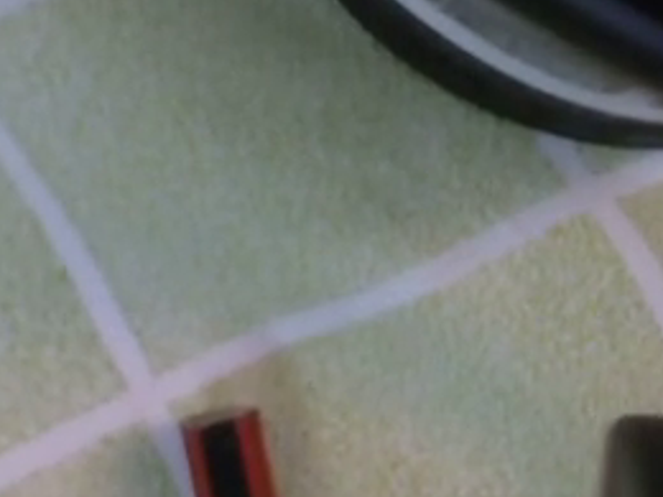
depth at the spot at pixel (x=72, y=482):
15 centimeters
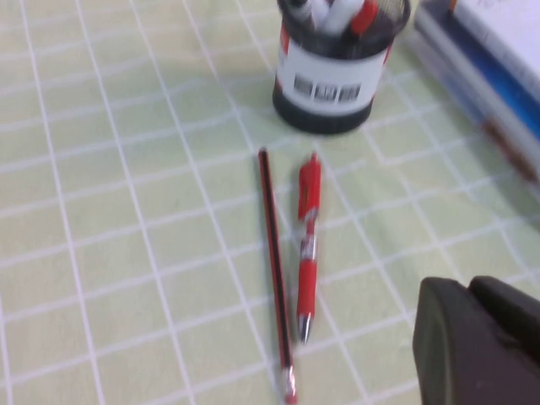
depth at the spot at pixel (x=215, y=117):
41 centimeters
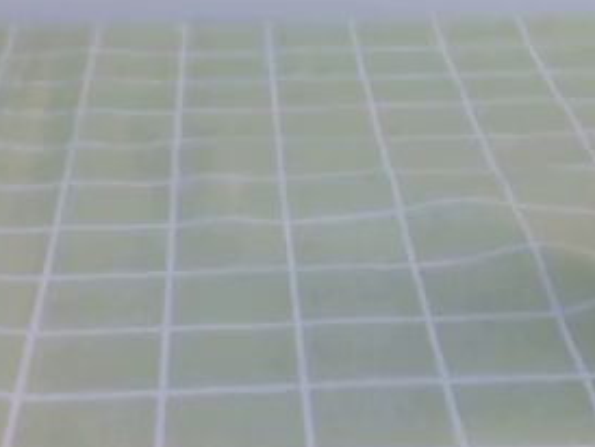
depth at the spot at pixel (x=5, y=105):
67 centimeters
